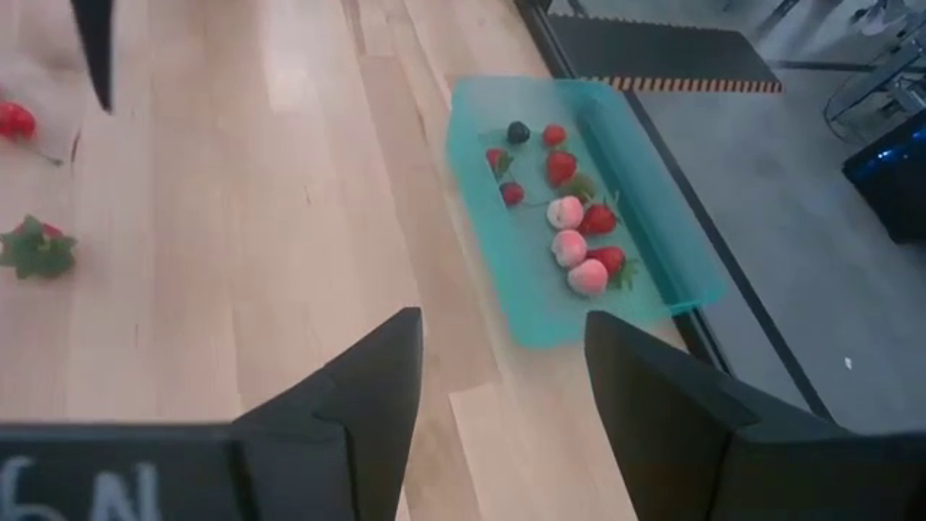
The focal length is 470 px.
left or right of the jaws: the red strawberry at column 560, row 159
Looks like right.
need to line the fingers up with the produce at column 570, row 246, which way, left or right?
I'm going with right.
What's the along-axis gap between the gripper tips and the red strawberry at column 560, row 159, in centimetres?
Approx. 39 cm.
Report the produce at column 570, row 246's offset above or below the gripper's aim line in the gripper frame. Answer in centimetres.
You'd move 8 cm down.
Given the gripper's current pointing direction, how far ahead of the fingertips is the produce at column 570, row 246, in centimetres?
That'd be 31 cm.
